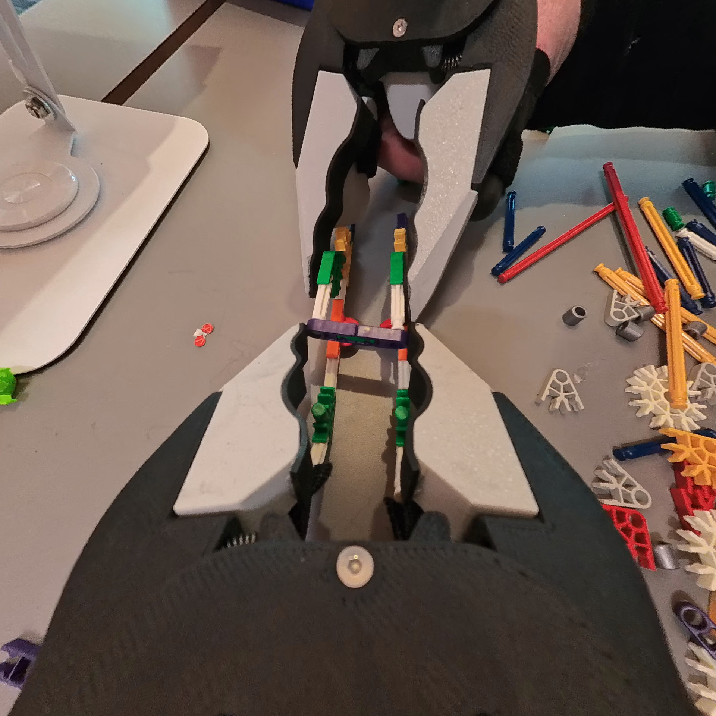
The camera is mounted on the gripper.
Is the surface at (192,162) at a shallower depth than the surface at (35,212)? (Y/N)

N

I'd like the distance from the camera to the surface at (615,15).

15.2 centimetres

Work out how far the surface at (295,241) is from the camera's viewpoint.

20.5 centimetres

